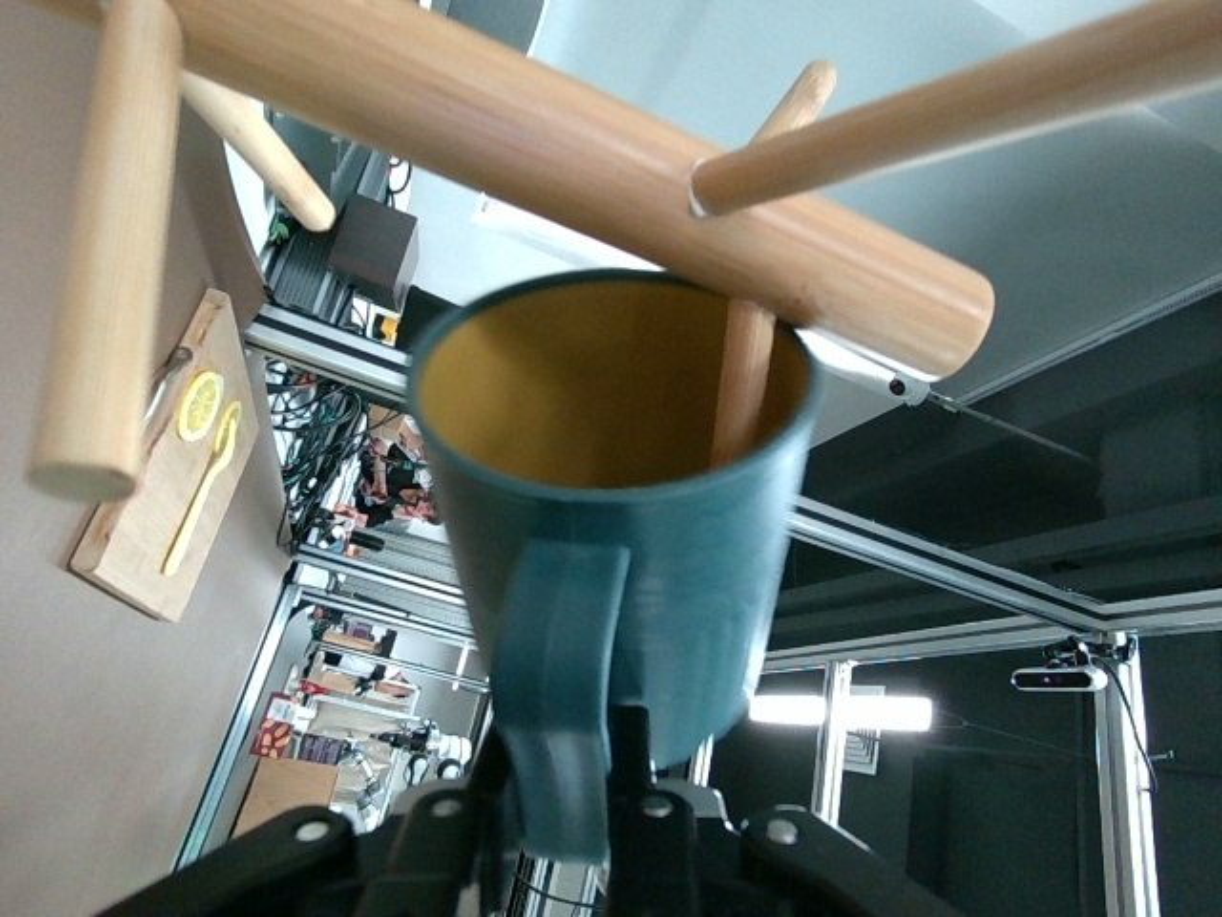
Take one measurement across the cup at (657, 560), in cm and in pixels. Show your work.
Real span ≈ 10.2 cm
Opposite edges: (581, 272), (705, 737)
Span in the image = sqrt((705 - 581)^2 + (737 - 272)^2) = 481 px
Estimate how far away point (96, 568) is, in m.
0.517
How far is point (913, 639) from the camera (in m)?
1.404
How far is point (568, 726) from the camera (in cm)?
10.8
